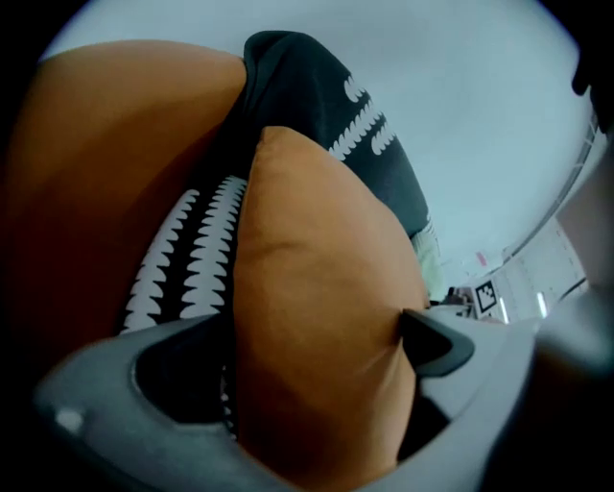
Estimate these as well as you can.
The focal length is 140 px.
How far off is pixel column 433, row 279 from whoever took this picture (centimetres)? 53.3cm
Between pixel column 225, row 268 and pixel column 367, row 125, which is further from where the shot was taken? pixel column 367, row 125
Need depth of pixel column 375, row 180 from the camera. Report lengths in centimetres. 39.8cm
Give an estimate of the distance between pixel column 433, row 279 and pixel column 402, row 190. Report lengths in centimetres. 42.0cm
